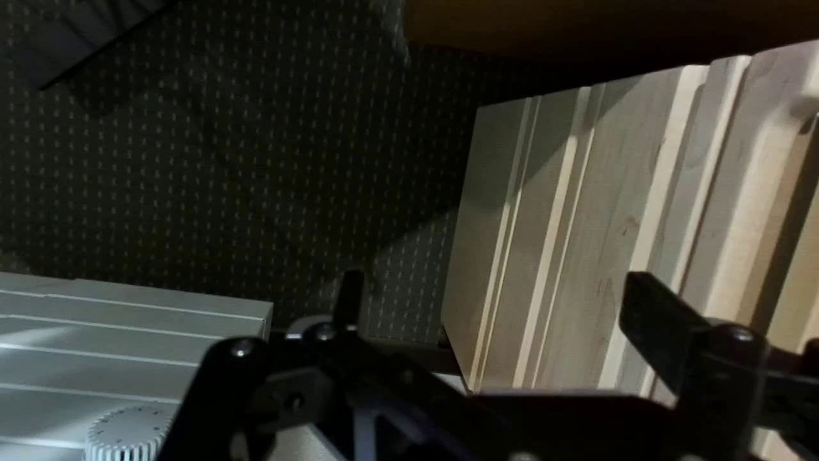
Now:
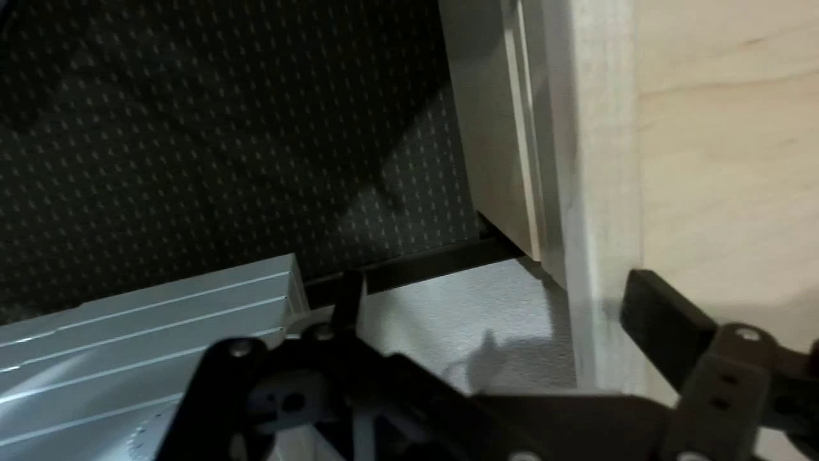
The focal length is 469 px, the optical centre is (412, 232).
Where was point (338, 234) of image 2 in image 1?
[317, 297]
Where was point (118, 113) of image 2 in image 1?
[179, 132]
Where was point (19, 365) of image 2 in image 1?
[5, 315]
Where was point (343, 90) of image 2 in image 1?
[369, 182]
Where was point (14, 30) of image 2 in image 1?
[128, 42]
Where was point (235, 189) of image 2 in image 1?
[246, 226]
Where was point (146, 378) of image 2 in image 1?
[113, 371]
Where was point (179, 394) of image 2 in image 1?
[137, 397]
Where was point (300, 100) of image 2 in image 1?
[331, 177]
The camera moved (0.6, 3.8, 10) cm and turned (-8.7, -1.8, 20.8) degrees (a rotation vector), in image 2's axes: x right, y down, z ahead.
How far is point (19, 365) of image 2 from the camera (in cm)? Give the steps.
Match in image 1: (5, 315)
Lens distortion: small
Without the rotation = (5, 315) rotated by (8.7, 1.8, -20.8) degrees = (84, 371)
Disparity in x = 84 − 19 = 65 px
Pixels from centre = 84 − 412 = -328 px
Depth = (focal length × move right − pixels from centre × move ahead) ÷ disparity = (469 × 0.6 − (-328) × 10) ÷ 65 = (281.4 − (-3280)) ÷ 65 = 3561.4 ÷ 65 = 54.8 cm
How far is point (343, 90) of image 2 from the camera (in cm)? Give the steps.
Match in image 1: (369, 182)
Lens distortion: small
Without the rotation = (369, 182) rotated by (8.7, 1.8, -20.8) degrees = (354, 127)
Disparity in y = 127 − 90 = 37 px
Pixels from centre = 127 − 232 = -105 px
Depth = (focal length × move down − pixels from centre × move ahead) ÷ disparity = (469 × 3.8 − (-105) × 10) ÷ 37 = (1782.2 − (-1050)) ÷ 37 = 2832.2 ÷ 37 = 76.5 cm
